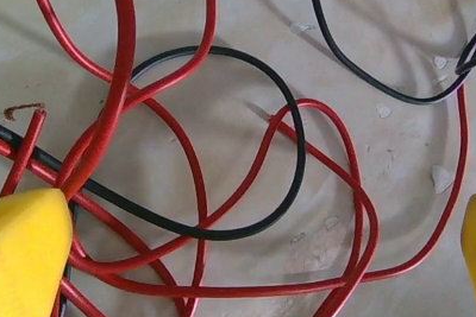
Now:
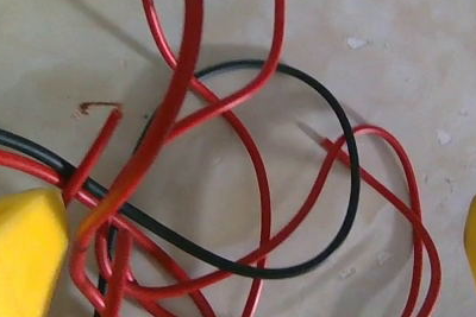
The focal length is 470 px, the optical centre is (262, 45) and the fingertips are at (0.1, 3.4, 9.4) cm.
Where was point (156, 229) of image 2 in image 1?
[117, 201]
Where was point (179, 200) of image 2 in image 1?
[131, 173]
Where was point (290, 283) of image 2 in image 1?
[243, 247]
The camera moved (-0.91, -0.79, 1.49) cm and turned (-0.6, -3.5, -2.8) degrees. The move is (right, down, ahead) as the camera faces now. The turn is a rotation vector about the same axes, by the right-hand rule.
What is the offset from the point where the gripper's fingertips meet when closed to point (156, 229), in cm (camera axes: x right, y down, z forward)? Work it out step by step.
In image 1: (117, 201)
Lens distortion: small
Without the rotation = (117, 201) rotated by (0.6, 3.5, 2.8) degrees = (141, 187)
Parallax in y = 187 - 229 = -42 px
Pixels from centre = 187 - 45 = 142 px
Depth = (focal length * move down - pixels from centre * move ahead) / parallax = (470 * (-0.79) - 142 * 1.49) / (-42) = (-371.3 - 211.58) / (-42) = -582.88 / (-42) = 13.9 cm
Right of the camera = (x - centre x) * depth / focal length = (156 - 262) * 13.9 / 470 = -3.1 cm
Down from the camera = (y - centre y) * depth / focal length = (229 - 45) * 13.9 / 470 = 5.4 cm
Offset = (right, down, depth) - fingertips = (-3.1, 5.4, 13.9) - (0.1, 3.4, 9.4) = (-3.2, 2.0, 4.5) cm
Would closing now pinch that exact spot? no
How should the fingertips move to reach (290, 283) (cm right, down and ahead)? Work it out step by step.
In image 1: (243, 247)
Lens distortion: small
Without the rotation = (243, 247) rotated by (0.6, 3.5, 2.8) degrees = (262, 240)
Parallax in y = 240 - 283 = -43 px
Pixels from centre = 240 - 45 = 195 px
Depth = (focal length * move down - pixels from centre * move ahead) / parallax = (470 * (-0.79) - 195 * 1.49) / (-43) = (-371.3 - 290.55) / (-43) = -661.85 / (-43) = 15.4 cm
Right of the camera = (x - centre x) * depth / focal length = (290 - 262) * 15.4 / 470 = 0.9 cm
Down from the camera = (y - centre y) * depth / focal length = (283 - 45) * 15.4 / 470 = 7.8 cm
Offset = (right, down, depth) - fingertips = (0.9, 7.8, 15.4) - (0.1, 3.4, 9.4) = (0.8, 4.4, 6.0) cm
Would closing now pinch that exact spot? no
